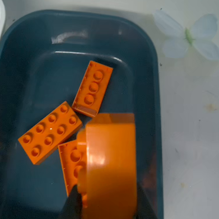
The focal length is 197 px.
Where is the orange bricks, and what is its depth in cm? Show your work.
Position in the image: (50, 133)
Edge pixels: (40, 121), (59, 144)
Size in the image = sqrt((59 - 40)^2 + (144 - 121)^2) = 30 px
True size: about 3.2 cm
Depth = focal length * true size / size in the image = 197 * 3.2 / 30 = 21.0 cm
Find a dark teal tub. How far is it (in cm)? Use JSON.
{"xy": [153, 68], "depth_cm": 20.4}
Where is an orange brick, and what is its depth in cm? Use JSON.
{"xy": [108, 164], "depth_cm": 7.4}
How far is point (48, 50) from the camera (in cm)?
26.4
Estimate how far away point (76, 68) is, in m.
0.265
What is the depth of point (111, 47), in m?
0.261
